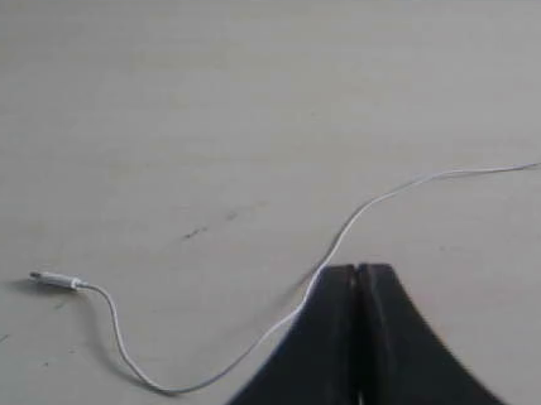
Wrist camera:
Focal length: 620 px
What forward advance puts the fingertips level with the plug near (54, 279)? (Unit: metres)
Along the tool axis, the plug near (54, 279) sits beyond the tool tip by 0.191 m.
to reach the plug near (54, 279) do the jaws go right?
No.
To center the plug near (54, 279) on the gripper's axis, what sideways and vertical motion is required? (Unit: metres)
Aligning the claw with the plug near (54, 279) in the gripper frame takes 0.160 m left and 0.115 m down.
